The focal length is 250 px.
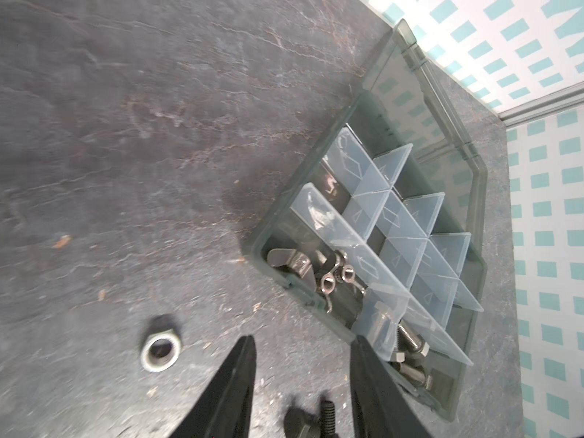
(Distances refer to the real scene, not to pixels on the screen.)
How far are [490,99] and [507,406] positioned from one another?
58.8cm

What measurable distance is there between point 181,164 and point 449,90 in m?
0.472

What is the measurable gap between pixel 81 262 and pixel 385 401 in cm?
19.1

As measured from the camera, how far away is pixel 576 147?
478 mm

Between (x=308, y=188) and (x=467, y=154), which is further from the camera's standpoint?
(x=467, y=154)

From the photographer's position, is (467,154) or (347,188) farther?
(467,154)

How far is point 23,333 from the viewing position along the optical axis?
5.93 inches

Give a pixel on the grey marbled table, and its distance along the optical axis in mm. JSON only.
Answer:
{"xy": [97, 152], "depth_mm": 173}

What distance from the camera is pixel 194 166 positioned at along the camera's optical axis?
203mm

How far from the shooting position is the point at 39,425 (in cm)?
15.2

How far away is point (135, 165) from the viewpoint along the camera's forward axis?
0.184 m

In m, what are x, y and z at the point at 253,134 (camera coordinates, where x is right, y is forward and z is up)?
(-0.036, 0.231, 0.075)

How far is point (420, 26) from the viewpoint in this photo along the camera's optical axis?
393 mm

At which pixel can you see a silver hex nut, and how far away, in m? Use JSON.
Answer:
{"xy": [160, 349], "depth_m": 0.179}

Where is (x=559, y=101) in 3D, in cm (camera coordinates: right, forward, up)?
(56.6, 48.9, 23.3)

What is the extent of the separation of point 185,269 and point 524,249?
695 mm

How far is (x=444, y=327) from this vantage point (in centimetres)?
26.2

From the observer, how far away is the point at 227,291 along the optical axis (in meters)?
0.209

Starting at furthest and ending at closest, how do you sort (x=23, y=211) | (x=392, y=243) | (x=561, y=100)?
1. (x=561, y=100)
2. (x=392, y=243)
3. (x=23, y=211)
